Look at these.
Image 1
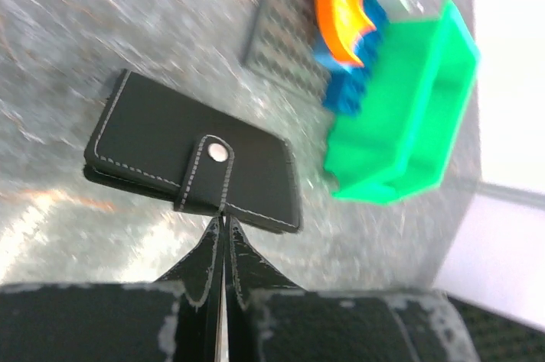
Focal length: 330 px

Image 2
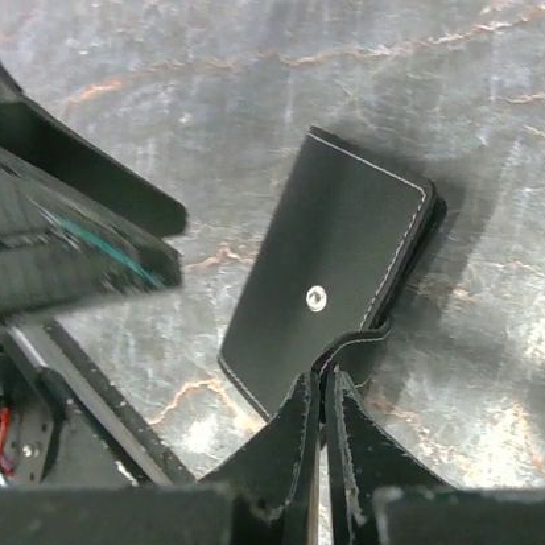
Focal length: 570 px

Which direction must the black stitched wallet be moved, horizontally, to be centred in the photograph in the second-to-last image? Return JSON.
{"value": "right"}

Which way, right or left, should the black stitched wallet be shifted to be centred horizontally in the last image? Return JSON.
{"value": "left"}

